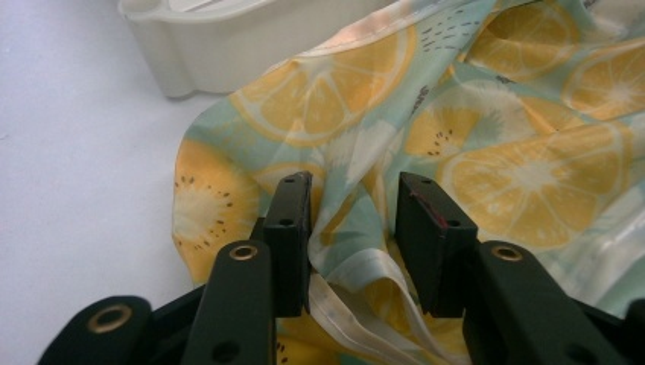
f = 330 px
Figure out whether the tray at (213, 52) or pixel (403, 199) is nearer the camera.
pixel (403, 199)

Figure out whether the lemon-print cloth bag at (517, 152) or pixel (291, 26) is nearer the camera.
lemon-print cloth bag at (517, 152)

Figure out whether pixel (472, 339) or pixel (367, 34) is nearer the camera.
pixel (472, 339)

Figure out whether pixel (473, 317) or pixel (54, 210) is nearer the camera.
pixel (473, 317)

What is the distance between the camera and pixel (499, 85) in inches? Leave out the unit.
4.6

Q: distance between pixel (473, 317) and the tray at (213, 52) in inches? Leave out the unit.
4.6

